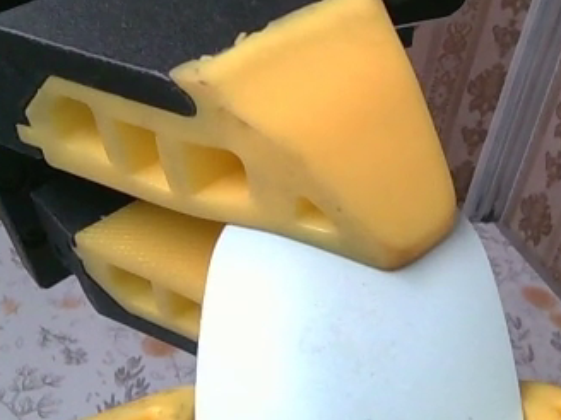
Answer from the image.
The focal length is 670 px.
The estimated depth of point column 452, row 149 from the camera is 86.3 cm.
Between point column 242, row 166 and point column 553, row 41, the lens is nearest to point column 242, row 166.
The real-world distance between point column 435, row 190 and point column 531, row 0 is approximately 77.1 cm.
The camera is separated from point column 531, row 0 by 76.2 cm.
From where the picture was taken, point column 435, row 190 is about 8.9 cm away.
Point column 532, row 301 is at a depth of 70.2 cm.
